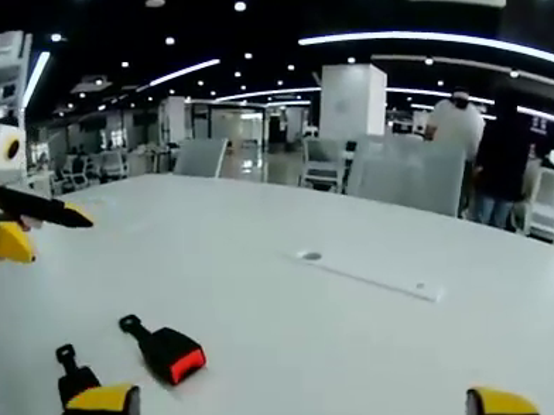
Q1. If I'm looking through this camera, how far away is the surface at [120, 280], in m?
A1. Somewhere near 0.471 m.

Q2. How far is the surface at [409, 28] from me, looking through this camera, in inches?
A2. 129.6 in.

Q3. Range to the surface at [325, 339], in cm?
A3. About 33.3 cm.

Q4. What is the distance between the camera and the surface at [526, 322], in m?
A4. The surface at [526, 322] sits about 0.326 m away.

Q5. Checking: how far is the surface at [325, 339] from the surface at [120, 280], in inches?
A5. I get 14.6 in.

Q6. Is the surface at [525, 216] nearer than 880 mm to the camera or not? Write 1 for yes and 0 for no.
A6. 0

